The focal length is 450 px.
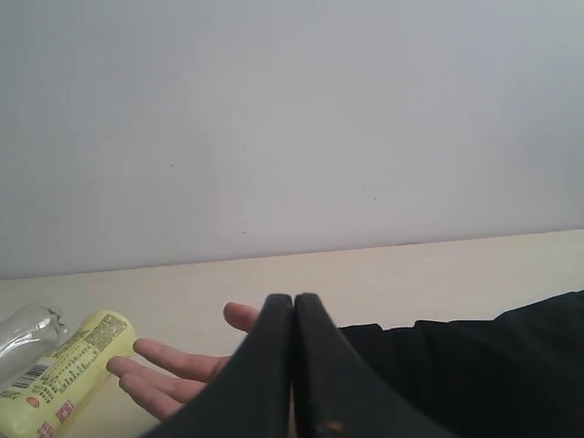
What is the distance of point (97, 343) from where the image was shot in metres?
0.45

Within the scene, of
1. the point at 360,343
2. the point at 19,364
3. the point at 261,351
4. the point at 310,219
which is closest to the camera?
the point at 261,351

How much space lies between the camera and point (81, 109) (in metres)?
0.64

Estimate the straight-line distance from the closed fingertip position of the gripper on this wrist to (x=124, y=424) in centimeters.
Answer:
37.1

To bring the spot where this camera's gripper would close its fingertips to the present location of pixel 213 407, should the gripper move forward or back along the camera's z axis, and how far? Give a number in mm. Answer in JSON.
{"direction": "back", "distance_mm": 53}

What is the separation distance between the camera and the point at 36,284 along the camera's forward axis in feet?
2.32

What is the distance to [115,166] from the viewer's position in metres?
0.67

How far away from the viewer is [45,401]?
38.3 cm

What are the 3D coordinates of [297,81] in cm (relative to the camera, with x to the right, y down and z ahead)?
(1.0, -16.6, 62.1)

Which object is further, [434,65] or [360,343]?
[434,65]

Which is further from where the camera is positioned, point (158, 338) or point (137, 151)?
point (137, 151)

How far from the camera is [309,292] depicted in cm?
60.1

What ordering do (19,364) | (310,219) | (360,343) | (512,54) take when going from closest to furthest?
(360,343) → (19,364) → (512,54) → (310,219)

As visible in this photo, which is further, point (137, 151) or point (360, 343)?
point (137, 151)

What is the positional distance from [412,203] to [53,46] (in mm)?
552

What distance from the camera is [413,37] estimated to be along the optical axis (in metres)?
0.60

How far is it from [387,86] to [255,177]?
22.9cm

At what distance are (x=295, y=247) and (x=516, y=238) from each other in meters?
0.34

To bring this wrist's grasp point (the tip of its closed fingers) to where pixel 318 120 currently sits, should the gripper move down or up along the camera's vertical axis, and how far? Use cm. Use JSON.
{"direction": "up", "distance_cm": 14.9}

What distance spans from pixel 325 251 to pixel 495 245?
9.97 inches

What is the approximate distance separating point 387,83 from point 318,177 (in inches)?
6.47

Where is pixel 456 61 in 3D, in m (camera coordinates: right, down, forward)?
(0.223, -0.188, 0.609)

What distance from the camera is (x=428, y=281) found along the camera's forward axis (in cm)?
59.7

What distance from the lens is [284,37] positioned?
0.60 metres

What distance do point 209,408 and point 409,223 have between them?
664 millimetres

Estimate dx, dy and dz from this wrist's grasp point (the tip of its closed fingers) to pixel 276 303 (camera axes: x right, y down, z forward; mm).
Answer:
(-5, -9, -12)

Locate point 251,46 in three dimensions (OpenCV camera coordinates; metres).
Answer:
(-0.052, -0.208, 0.605)
